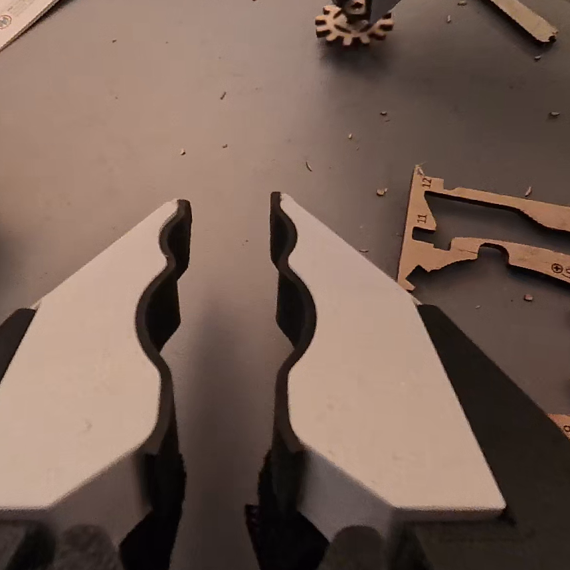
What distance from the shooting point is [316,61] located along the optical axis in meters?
0.209

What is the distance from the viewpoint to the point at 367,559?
0.061m

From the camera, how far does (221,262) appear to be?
17.8 cm

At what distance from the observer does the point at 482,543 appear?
65mm

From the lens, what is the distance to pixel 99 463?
0.224 ft

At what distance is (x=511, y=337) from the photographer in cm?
17.0

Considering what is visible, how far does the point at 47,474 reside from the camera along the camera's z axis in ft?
0.218

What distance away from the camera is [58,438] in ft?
0.233
